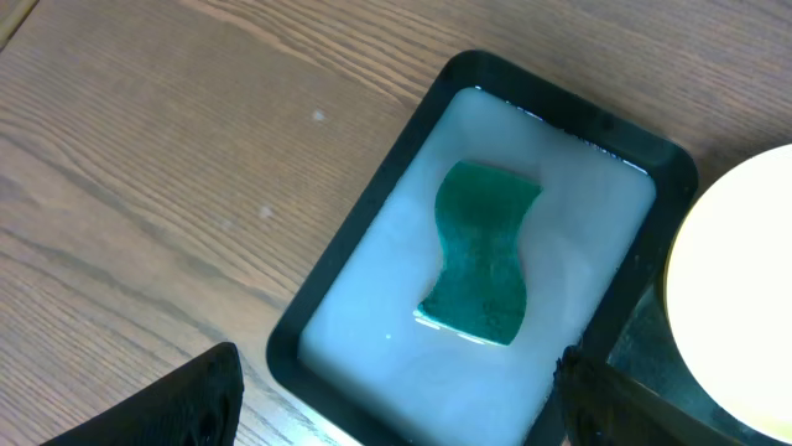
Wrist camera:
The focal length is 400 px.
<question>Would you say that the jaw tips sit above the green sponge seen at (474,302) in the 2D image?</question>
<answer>No.</answer>
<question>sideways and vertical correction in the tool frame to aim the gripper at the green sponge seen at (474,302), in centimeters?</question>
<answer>Move the gripper 4.9 centimeters to the right and 9.0 centimeters down.</answer>
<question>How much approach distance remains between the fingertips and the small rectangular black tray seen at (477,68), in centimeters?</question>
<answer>About 24.7 centimeters.</answer>
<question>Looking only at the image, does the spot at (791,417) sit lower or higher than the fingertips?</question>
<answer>In the image, the spot at (791,417) appears lower than the fingertips.</answer>
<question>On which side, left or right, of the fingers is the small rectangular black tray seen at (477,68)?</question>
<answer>Right, I think.</answer>
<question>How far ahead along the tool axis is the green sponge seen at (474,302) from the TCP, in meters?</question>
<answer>Approx. 0.142 meters.</answer>
